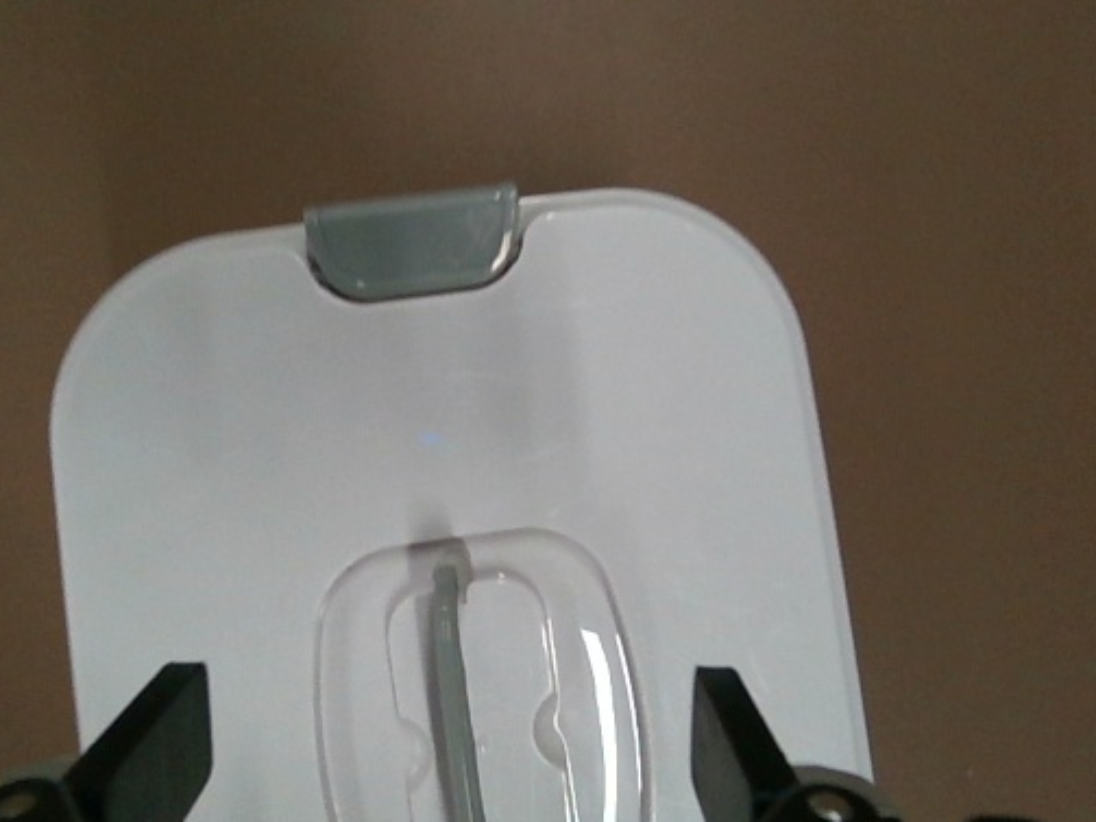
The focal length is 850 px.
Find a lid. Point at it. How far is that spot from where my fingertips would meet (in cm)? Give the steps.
Where the fingertips would meet: at (450, 714), depth ~ 16.4 cm
Lid: at (449, 528), depth ~ 25.8 cm
Forward = object depth - fingertip depth = 25.8 - 16.4 = 9.4 cm
Right of the fingertips ~ -0.6 cm
Down from the fingertips ~ -2.2 cm
Straight-line distance = sqrt(forward**2 + right**2 + down**2) = sqrt(9.4**2 + (-0.6)**2 + (-2.2)**2) = 9.7 cm
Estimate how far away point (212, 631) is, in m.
0.256
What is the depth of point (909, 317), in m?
0.420
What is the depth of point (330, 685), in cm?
25.6
